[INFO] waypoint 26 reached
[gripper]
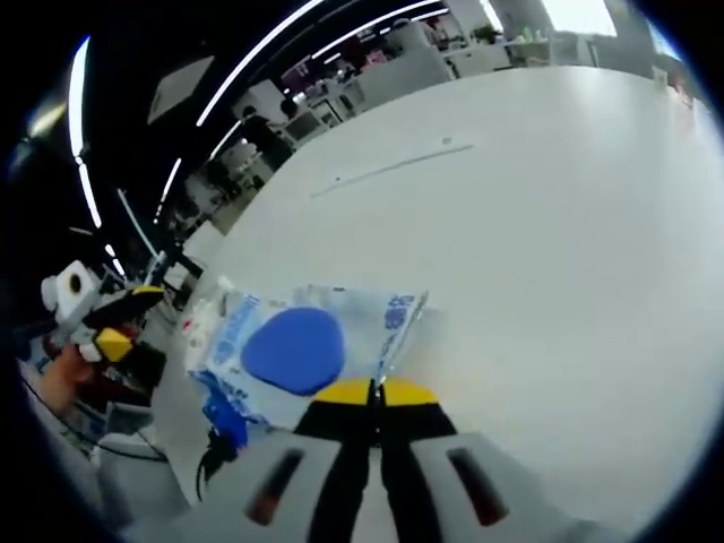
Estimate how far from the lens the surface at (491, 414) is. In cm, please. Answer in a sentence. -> It's 10.0 cm away.
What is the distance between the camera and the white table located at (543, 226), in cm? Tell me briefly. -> About 14.7 cm.
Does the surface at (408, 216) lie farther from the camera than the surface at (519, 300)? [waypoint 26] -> Yep.
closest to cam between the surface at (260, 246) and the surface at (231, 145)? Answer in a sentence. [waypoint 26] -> That would be the surface at (260, 246).
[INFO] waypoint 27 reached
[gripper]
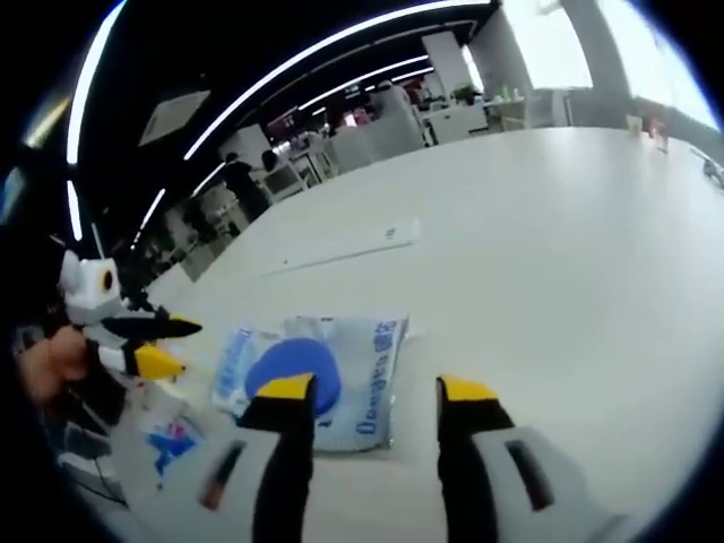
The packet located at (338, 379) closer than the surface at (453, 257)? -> Yep.
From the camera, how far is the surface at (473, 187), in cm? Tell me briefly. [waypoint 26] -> 21.3 cm from the camera.
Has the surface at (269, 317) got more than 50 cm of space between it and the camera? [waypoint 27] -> Nope.
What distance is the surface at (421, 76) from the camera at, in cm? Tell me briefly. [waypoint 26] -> Maybe 79.8 cm.
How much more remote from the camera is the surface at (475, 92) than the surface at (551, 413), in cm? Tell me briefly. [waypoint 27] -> Estimated 200.5 cm.
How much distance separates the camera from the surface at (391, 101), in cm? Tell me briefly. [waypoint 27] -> 191.9 cm.
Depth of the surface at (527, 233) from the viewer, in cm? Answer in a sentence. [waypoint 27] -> I'd estimate 22.2 cm.
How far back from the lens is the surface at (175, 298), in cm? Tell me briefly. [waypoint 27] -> Somewhere near 146.9 cm.
